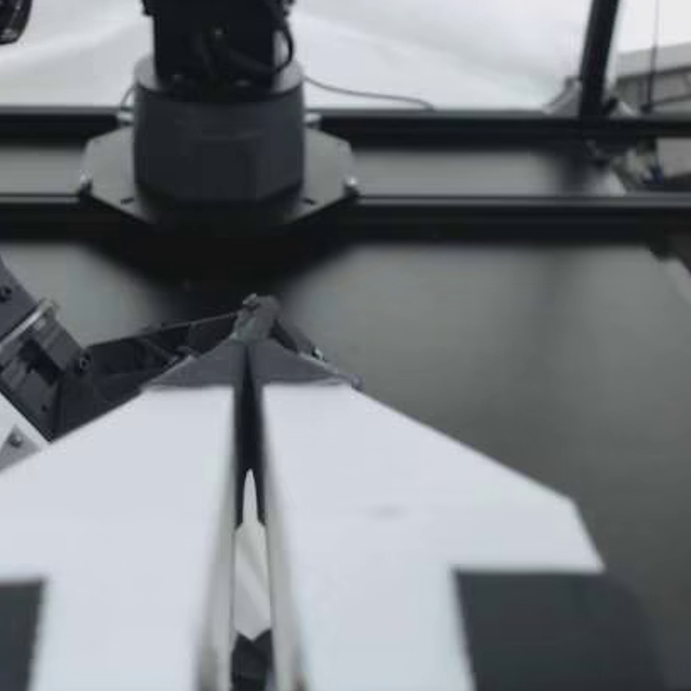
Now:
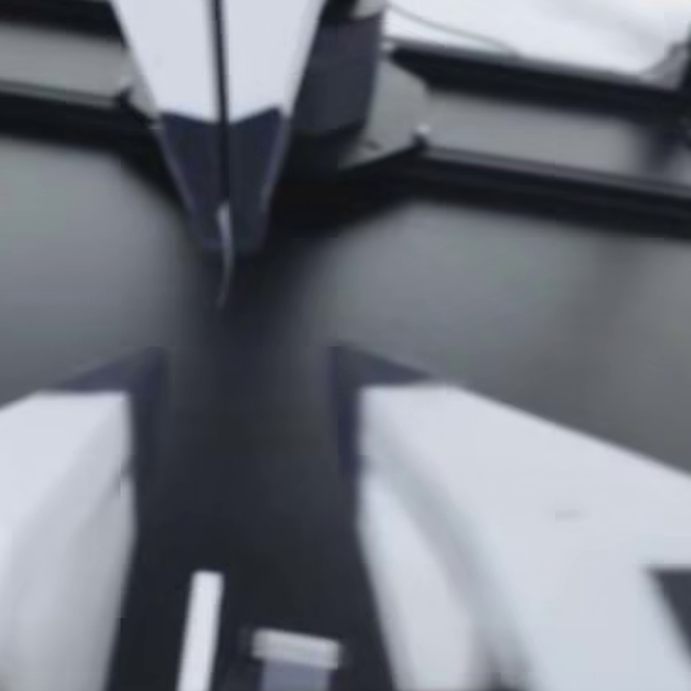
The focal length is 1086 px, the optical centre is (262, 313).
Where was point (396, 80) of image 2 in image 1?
[323, 144]
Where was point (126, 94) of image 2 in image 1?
[87, 188]
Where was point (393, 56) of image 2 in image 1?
[317, 125]
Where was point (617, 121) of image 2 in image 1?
[529, 152]
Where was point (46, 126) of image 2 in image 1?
[18, 228]
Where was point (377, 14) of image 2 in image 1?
[296, 89]
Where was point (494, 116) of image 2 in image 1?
[418, 163]
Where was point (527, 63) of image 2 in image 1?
[440, 114]
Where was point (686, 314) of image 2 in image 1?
[609, 307]
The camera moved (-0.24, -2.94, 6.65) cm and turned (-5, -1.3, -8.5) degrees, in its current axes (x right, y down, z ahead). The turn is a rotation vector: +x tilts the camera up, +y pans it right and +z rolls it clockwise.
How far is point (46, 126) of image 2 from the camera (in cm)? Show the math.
Same point in image 1: (18, 228)
Lens distortion: small
Corrected for the turn = (18, 228) rotated by (5, 1.3, 8.5) degrees = (63, 99)
Disparity in y = 99 - 126 = -27 px
Pixels from centre = 99 - 313 = -214 px
Depth = (focal length * move down - pixels from centre * move ahead) / disparity = (1086 * (-2.94) - (-214) * 6.65) / (-27) = (-3192.84 - (-1423.1)) / (-27) = -1769.74 / (-27) = 65.5 cm
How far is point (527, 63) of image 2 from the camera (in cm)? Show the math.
Same point in image 1: (440, 114)
Lens distortion: small
Corrected for the turn = (440, 114) rotated by (5, 1.3, 8.5) degrees = (504, 45)
Disparity in x = 504 - 527 = -23 px
Pixels from centre = 504 - 262 = 242 px
Depth = (focal length * move right - pixels from centre * move ahead) / disparity = (1086 * (-0.24) - 242 * 6.65) / (-23) = (-260.64 - 1609.3) / (-23) = -1869.94 / (-23) = 81.3 cm
